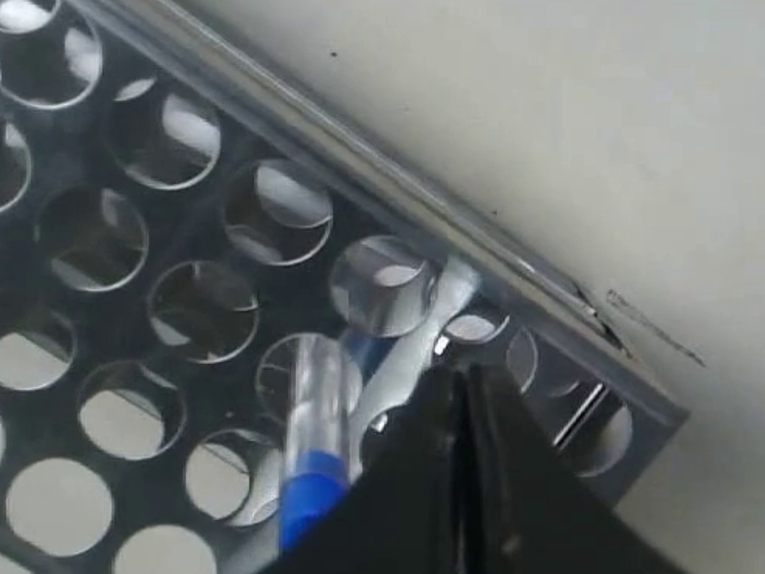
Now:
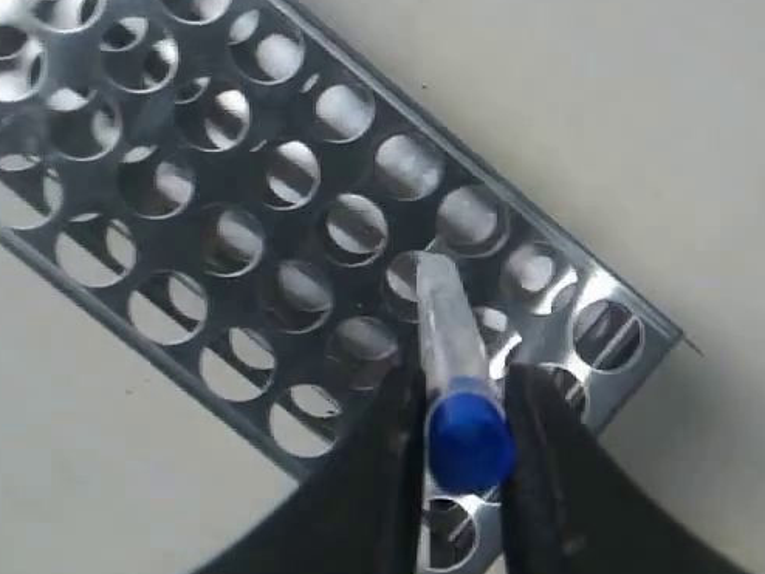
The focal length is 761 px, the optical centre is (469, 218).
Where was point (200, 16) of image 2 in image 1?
out of view
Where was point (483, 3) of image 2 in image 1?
out of view
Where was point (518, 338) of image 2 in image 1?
hidden
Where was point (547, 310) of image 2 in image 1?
hidden
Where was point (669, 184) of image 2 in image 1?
[658, 167]
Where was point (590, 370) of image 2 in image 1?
hidden
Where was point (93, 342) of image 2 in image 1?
out of view
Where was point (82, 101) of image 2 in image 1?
out of view
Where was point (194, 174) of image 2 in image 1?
out of view
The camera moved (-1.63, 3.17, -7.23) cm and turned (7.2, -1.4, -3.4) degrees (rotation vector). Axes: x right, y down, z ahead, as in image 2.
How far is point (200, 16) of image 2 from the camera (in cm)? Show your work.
Match in image 1: out of view, so can't triangulate
Depth by eye ≈ 22.2 cm
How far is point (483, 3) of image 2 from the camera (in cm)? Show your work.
Match in image 1: out of view, so can't triangulate
Depth by eye ≈ 30.7 cm
